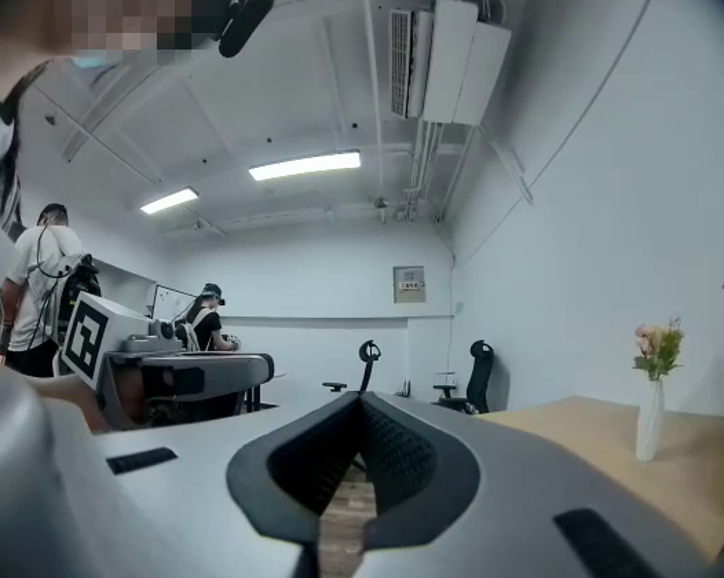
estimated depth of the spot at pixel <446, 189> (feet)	9
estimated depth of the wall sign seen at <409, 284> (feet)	10
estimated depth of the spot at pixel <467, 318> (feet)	9
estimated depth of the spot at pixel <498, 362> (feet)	6
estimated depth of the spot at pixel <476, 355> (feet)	6
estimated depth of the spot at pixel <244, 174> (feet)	8
